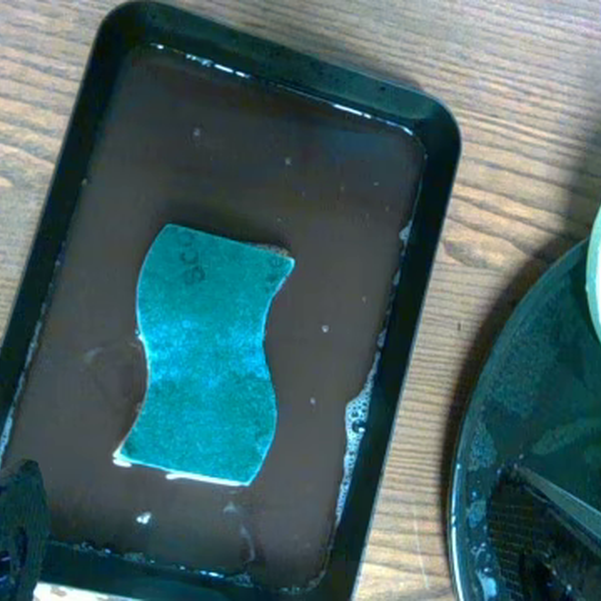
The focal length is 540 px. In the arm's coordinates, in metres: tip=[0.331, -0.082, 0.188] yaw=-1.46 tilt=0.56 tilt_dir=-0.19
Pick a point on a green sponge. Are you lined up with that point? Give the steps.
Green sponge: at (207, 361)
Where the gripper would land: (200, 394)
Error right in the picture: about 0.004 m
Error up in the picture: about 0.018 m
Picture right, in the arm's axes = (cos(yaw), sin(yaw)) = (cos(-1.46), sin(-1.46)) = (0.111, -0.994)
Picture up, in the arm's axes = (-sin(yaw), cos(yaw)) = (0.994, 0.111)
Move = error right * picture right + error up * picture up = 0.004 * (0.111, -0.994) + 0.018 * (0.994, 0.111) = (0.018, -0.002) m
Goal = tip + move = (0.331, -0.082) + (0.018, -0.002) = (0.349, -0.084) m
Distance to move = sqrt(0.018^2 + (-0.002)^2) = 0.018 m
Lined up (within 0.02 m)? 0.018 < 0.02, so yes
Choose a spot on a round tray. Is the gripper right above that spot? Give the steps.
Round tray: at (533, 384)
Where the gripper would land: (200, 394)
Error right in the picture: about 0.190 m
Error up in the picture: about 0.004 m
Picture right, in the arm's axes = (cos(yaw), sin(yaw)) = (cos(-1.46), sin(-1.46)) = (0.111, -0.994)
Picture up, in the arm's axes = (-sin(yaw), cos(yaw)) = (0.994, 0.111)
Move = error right * picture right + error up * picture up = 0.190 * (0.111, -0.994) + 0.004 * (0.994, 0.111) = (0.025, -0.188) m
Goal = tip + move = (0.331, -0.082) + (0.025, -0.188) = (0.356, -0.270) m
Distance to move = sqrt(0.025^2 + (-0.188)^2) = 0.190 m
Lined up (within 0.02 m)? 0.190 >= 0.02, so no
